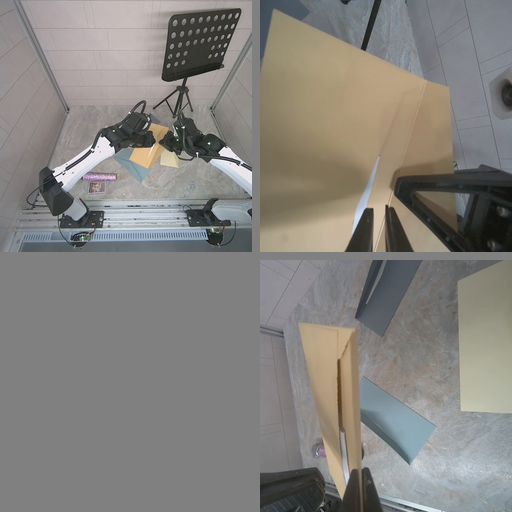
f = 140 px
- With point (460,373) as zero, what's the depth of the dark grey envelope seen at (384,297)? Use m.
- 0.074 m
- Looking from the camera, how much further away is point (293,434) than point (495,379)? Use m.
- 0.364 m
- In three-dimensional space, how far apart are point (447,290) and the dark grey envelope seen at (384,297)? Use m.
- 0.142 m
